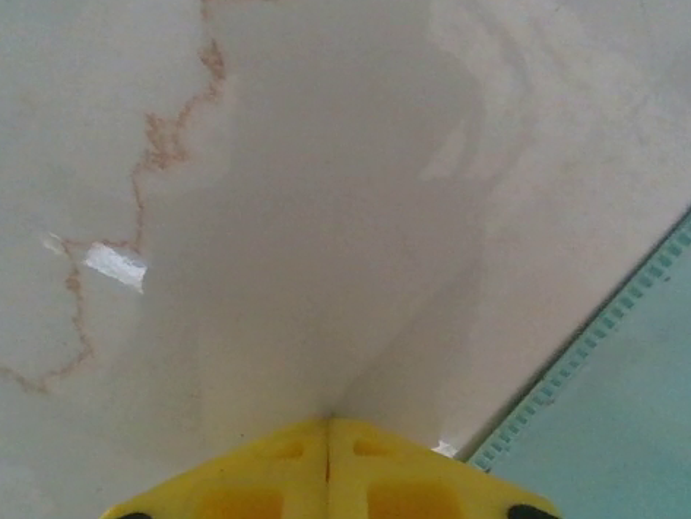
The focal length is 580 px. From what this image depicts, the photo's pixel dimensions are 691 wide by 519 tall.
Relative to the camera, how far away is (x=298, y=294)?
8.4cm

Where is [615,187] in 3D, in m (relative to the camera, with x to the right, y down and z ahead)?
(0.038, -0.010, 0.081)

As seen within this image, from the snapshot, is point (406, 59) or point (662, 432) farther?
point (662, 432)

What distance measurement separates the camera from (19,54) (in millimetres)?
70

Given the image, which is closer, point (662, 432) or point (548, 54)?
point (548, 54)

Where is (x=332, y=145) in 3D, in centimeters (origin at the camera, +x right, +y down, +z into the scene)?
(-0.2, -1.5, 7.7)

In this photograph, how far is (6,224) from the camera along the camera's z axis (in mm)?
78

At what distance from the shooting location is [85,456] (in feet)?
0.301

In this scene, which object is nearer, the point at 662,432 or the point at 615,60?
the point at 615,60

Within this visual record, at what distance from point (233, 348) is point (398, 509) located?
0.032 m

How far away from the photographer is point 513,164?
0.079 m

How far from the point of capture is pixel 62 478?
0.093 meters

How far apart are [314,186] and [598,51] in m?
0.041

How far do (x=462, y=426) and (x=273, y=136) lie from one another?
54mm

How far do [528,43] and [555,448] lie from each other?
0.063m

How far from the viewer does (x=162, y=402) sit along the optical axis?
89 millimetres

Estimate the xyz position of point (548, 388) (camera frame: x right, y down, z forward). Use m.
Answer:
(0.032, 0.020, 0.092)

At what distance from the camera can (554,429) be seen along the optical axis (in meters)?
0.094

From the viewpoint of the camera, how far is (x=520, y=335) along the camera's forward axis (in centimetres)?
8.9

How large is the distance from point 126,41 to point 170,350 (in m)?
0.044

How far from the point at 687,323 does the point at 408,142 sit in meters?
0.052
